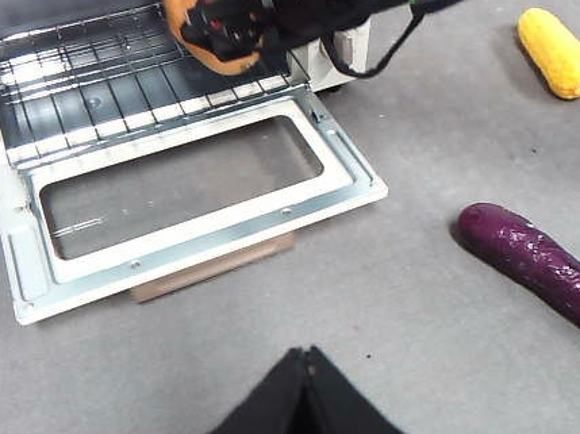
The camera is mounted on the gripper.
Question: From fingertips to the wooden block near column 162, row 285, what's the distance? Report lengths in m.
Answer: 0.370 m

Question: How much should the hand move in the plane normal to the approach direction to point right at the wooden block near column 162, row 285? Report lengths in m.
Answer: 0.110 m to the left, 0.127 m down

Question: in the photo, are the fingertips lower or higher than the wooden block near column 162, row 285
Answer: lower

